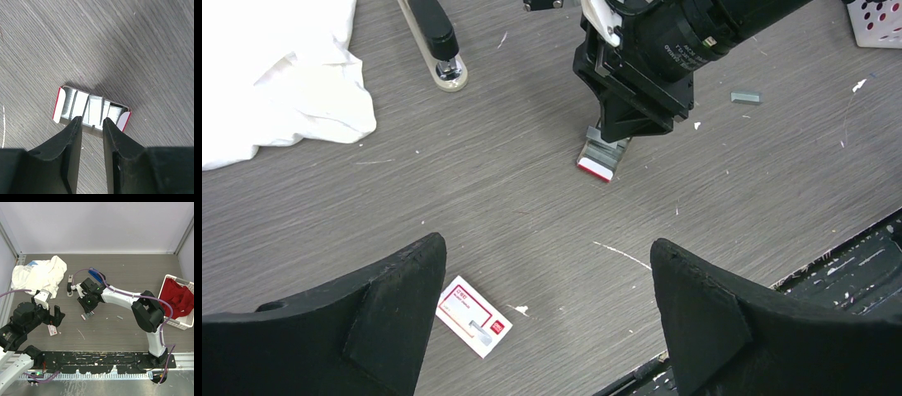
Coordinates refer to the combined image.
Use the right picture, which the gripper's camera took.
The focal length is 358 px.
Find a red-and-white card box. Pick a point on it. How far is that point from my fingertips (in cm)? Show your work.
Where the fingertips would meet: pixel (546, 242), depth ~ 14.9 cm
Red-and-white card box: pixel (473, 316), depth ~ 32.0 cm
Ahead = object depth - fingertip depth = 32.0 - 14.9 = 17.1 cm
Right of the fingertips ~ -6.8 cm
Down from the fingertips ~ 8.7 cm
Total distance = sqrt(ahead**2 + right**2 + down**2) = sqrt(17.1**2 + (-6.8)**2 + 8.7**2) = 20.4 cm
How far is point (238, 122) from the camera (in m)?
0.324
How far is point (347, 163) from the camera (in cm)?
34.8
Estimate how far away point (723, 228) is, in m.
0.381
